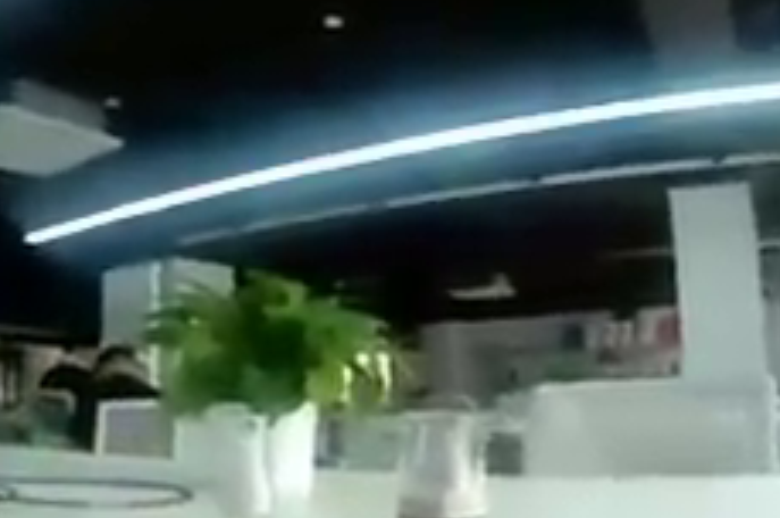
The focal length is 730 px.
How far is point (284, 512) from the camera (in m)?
0.84
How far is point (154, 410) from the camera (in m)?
3.00
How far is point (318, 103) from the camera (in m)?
3.76
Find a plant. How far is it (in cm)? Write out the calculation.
Position in the image: (263, 345)
Edge pixels: (151, 344), (386, 344)
Apparent span = 386 - 151 = 235 px
Physical span ~ 33.2 cm
Depth = focal length * physical span / apparent span = 730 * 33.2 / 235 = 103.1 cm
